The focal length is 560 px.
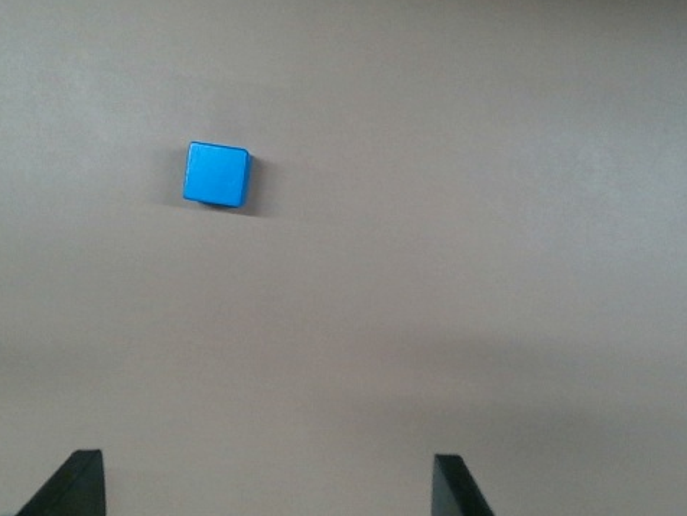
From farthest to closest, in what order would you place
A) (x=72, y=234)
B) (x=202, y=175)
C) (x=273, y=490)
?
(x=273, y=490) → (x=72, y=234) → (x=202, y=175)

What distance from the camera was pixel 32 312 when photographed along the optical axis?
51.3cm

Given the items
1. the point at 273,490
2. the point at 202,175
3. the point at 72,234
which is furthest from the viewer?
the point at 273,490

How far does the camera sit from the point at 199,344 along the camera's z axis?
0.528m

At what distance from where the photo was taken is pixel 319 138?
51.9 centimetres

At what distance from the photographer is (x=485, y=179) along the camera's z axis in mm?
534

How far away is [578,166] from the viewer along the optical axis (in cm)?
54.0

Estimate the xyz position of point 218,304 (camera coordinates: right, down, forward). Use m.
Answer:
(-0.119, 0.044, 0.526)

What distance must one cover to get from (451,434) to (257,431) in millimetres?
191

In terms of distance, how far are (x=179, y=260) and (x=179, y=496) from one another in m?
0.235

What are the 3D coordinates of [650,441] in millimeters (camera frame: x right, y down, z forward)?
(307, 184, 573)

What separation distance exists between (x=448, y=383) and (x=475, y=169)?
0.680 feet

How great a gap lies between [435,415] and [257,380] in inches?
6.99

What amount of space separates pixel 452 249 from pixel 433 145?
3.91 inches

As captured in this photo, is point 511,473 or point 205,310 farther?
point 511,473

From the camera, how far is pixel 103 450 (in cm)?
53.1

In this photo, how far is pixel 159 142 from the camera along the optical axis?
20.00 inches

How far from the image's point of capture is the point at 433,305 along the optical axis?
21.35 inches

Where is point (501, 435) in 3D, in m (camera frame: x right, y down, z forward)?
(0.156, 0.176, 0.560)

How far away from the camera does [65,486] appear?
12.1cm

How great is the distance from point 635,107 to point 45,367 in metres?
0.613

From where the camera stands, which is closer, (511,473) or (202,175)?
(202,175)
